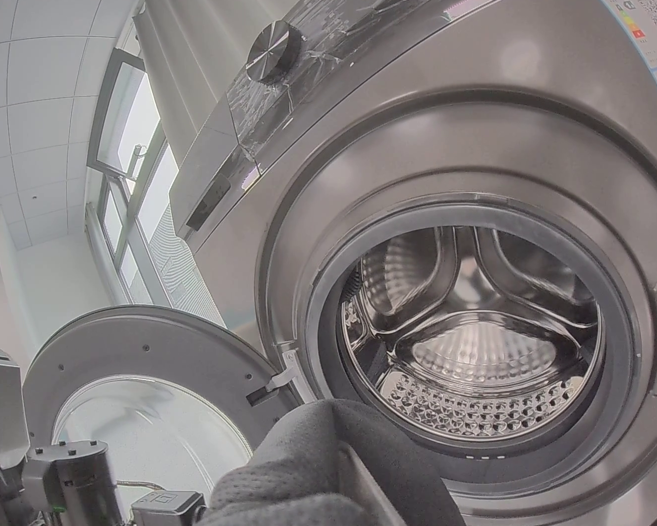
> depth of the point at x=341, y=355 relative to the point at x=312, y=82, how much more
Give it in cm.
14
> Check: the point at x=127, y=205 nearer than 100 cm to camera? Reply YES or NO.
NO
> distance camera the point at x=505, y=200
Give it in cm.
15
